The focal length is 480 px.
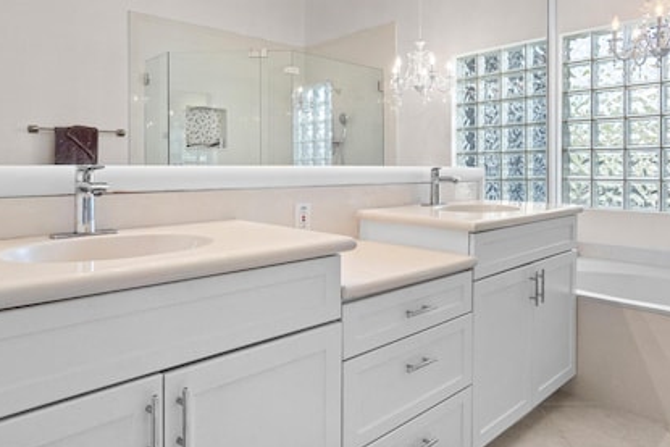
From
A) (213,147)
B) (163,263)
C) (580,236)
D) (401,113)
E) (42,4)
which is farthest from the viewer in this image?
(580,236)

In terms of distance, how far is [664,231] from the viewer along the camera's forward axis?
2814 millimetres

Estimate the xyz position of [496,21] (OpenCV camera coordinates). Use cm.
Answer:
(94, -117, 265)

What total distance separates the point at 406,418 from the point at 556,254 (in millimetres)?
1073

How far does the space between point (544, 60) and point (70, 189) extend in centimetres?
286

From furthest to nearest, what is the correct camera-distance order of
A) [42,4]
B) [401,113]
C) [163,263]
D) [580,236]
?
[580,236], [401,113], [42,4], [163,263]

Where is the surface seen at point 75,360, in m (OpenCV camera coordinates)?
(-0.41, 0.22, 0.81)

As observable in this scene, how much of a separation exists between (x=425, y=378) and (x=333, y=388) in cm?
38

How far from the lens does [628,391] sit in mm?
2175

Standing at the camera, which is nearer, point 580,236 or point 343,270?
point 343,270

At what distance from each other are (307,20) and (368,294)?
1.08m

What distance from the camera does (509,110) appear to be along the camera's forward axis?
2831mm

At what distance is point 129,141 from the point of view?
4.52 ft

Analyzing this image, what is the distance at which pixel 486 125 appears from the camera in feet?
8.87

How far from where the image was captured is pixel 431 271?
141 cm

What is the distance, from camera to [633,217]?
293cm

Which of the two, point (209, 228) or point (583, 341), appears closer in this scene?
point (209, 228)

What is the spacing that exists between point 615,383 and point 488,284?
1.07m

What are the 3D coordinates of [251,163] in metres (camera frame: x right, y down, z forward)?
(-0.29, -0.21, 1.66)

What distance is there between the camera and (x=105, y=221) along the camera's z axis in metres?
1.38

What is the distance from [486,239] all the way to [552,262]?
0.56m

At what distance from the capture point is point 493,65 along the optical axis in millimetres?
2670

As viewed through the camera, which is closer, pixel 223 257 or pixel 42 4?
pixel 223 257
